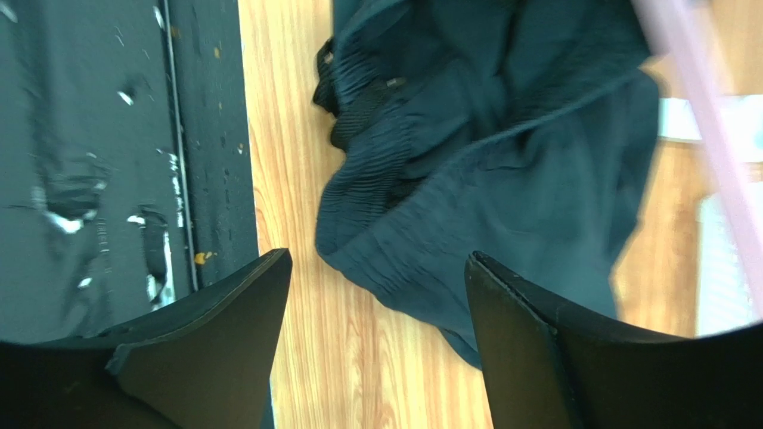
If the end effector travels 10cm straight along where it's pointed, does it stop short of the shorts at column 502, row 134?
nope
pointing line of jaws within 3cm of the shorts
nope
